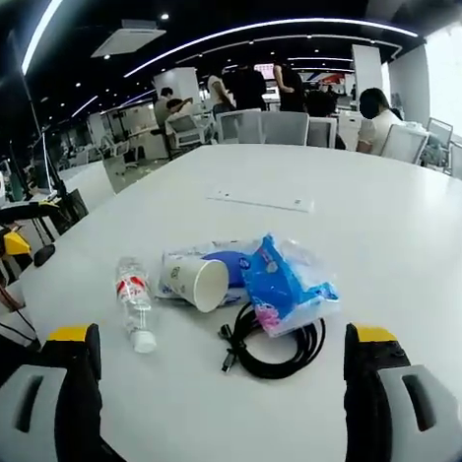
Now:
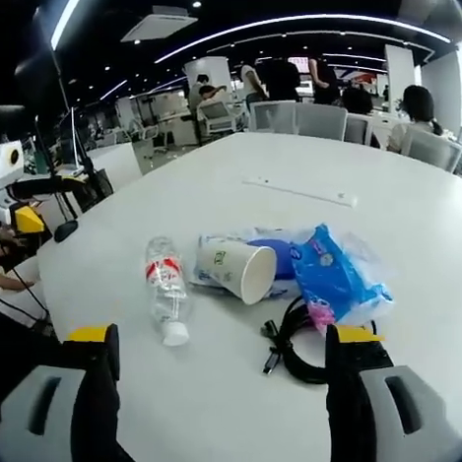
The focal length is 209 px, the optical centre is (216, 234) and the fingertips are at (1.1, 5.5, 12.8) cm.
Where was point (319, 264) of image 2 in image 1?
[266, 271]
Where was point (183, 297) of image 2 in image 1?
[148, 309]
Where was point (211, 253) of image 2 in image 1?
[169, 269]
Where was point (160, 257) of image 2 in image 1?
[127, 275]
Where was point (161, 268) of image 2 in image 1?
[128, 285]
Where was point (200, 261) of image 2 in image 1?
[163, 277]
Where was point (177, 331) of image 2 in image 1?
[146, 339]
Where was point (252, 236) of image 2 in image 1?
[210, 250]
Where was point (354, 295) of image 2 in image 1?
[293, 297]
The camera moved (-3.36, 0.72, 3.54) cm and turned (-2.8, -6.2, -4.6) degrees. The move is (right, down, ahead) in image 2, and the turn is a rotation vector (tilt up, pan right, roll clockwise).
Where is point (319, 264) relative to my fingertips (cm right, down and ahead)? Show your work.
Same point in image 1: (266, 271)
Lens distortion: too large to triangulate
Estimated depth ≈ 22.8 cm
Right of the camera ≈ 12.5 cm
Down from the camera ≈ 3.6 cm
Offset = (right, down, depth) - fingertips = (12.5, 3.6, 22.8) - (1.1, 5.5, 12.8) = (11.4, -1.9, 10.0) cm
Would closing now pinch that exact spot? no
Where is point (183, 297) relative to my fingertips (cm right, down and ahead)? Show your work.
Same point in image 1: (148, 309)
Lens distortion: too large to triangulate
Estimated depth ≈ 25.6 cm
Right of the camera ≈ -4.2 cm
Down from the camera ≈ 8.0 cm
Offset = (right, down, depth) - fingertips = (-4.2, 8.0, 25.6) - (1.1, 5.5, 12.8) = (-5.3, 2.5, 12.8) cm
Would closing now pinch that exact spot? no
